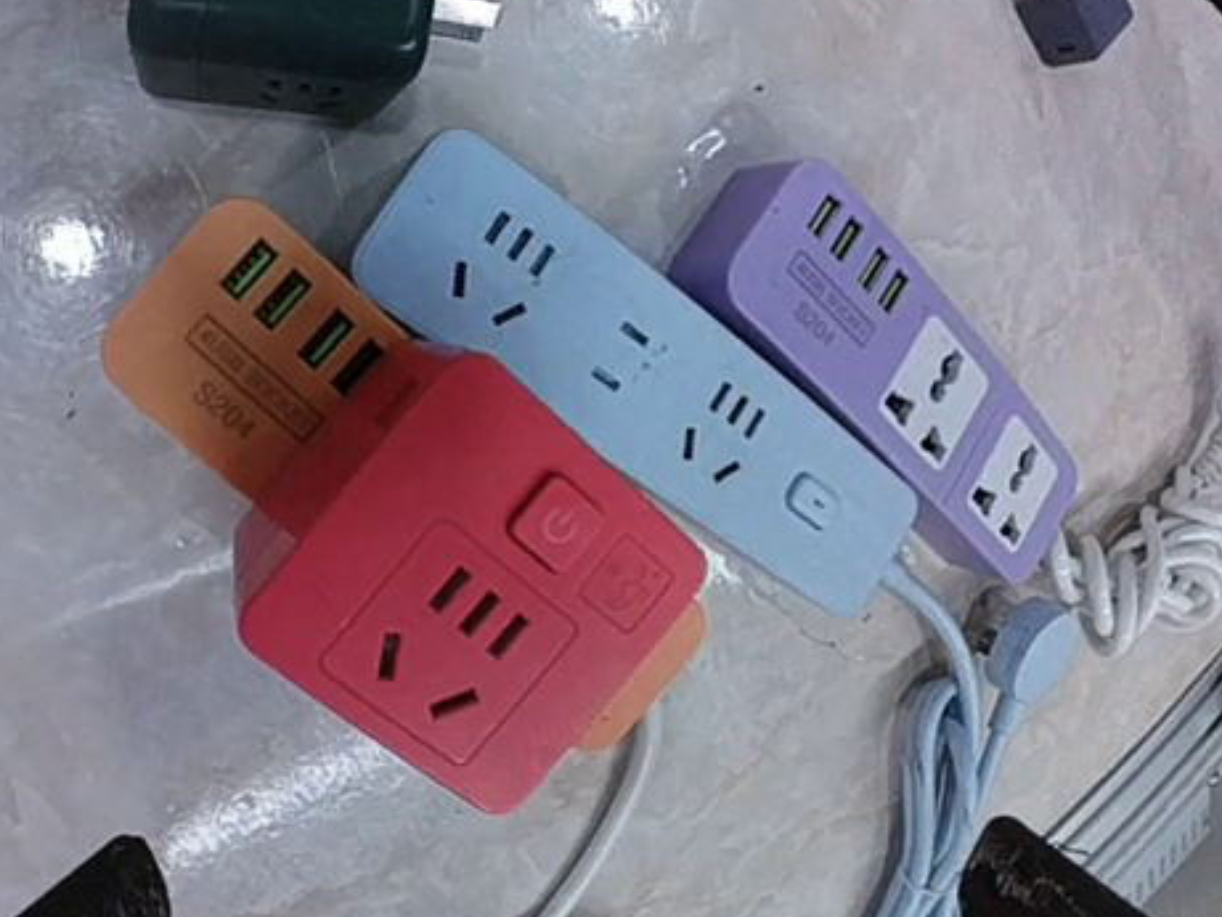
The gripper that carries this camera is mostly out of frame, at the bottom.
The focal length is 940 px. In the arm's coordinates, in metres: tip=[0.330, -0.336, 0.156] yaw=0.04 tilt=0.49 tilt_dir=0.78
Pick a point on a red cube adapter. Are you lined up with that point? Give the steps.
Red cube adapter: at (457, 579)
Where the gripper would land: (435, 707)
Gap right in the picture ≈ 0.005 m
Gap up in the picture ≈ 0.022 m
Picture right, in the arm's axes = (cos(yaw), sin(yaw)) = (cos(0.04), sin(0.04)) = (0.999, 0.040)
Picture up, in the arm's axes = (-sin(yaw), cos(yaw)) = (-0.040, 0.999)
Move = gap right × picture right + gap up × picture up = 0.005 × (0.999, 0.040) + 0.022 × (-0.040, 0.999) = (0.004, 0.022) m
New position = tip + move = (0.330, -0.336) + (0.004, 0.022) = (0.334, -0.314) m
Distance to move = √(0.004² + 0.022²) = 0.022 m
Lined up (within 0.02 m)? 0.022 ≥ 0.02, so no
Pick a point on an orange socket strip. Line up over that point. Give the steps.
Orange socket strip: at (245, 340)
Where the gripper would land: (435, 707)
Gap right in the picture ≈ -0.023 m
Gap up in the picture ≈ 0.058 m
Picture right, in the arm's axes = (cos(yaw), sin(yaw)) = (cos(0.04), sin(0.04)) = (0.999, 0.040)
Picture up, in the arm's axes = (-sin(yaw), cos(yaw)) = (-0.040, 0.999)
Move = gap right × picture right + gap up × picture up = -0.023 × (0.999, 0.040) + 0.058 × (-0.040, 0.999) = (-0.025, 0.057) m
New position = tip + move = (0.330, -0.336) + (-0.025, 0.057) = (0.305, -0.279) m
Distance to move = √((-0.025)² + 0.057²) = 0.062 m
Already lined up (within 0.02 m)? 0.062 ≥ 0.02, so no
